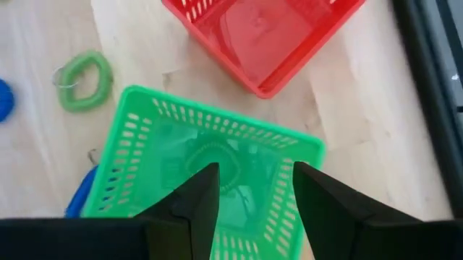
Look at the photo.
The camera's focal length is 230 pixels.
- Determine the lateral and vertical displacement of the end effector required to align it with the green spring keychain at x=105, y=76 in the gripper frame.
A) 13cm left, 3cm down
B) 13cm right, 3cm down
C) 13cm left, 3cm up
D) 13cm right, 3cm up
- C)
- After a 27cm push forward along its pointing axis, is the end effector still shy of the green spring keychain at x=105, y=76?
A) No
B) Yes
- A)
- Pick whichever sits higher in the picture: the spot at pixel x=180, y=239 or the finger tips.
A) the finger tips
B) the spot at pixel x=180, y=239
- A)
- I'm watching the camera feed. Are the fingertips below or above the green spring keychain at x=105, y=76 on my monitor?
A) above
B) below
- B)
